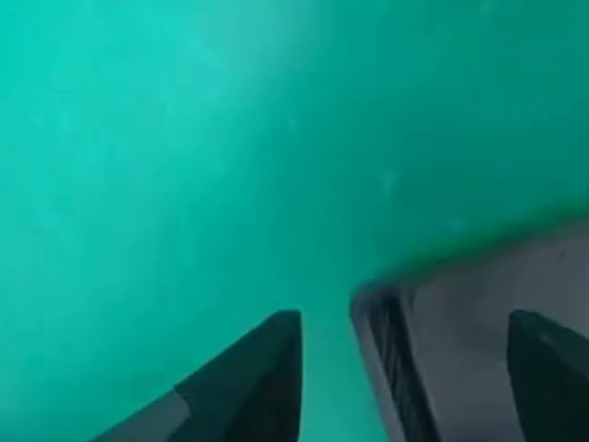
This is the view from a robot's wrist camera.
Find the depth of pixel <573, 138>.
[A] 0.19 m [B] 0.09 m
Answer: [A]
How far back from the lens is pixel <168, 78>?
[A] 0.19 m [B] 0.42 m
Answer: [A]
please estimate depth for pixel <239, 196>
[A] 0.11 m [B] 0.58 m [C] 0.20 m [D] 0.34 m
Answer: [C]
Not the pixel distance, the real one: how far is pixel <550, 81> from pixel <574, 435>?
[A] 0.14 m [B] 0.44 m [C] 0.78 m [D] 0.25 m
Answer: [A]
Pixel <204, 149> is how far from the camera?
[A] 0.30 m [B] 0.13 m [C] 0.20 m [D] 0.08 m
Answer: [C]
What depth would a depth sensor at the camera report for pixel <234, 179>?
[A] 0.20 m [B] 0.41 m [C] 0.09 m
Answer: [A]
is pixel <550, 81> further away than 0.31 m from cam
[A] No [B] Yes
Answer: [A]
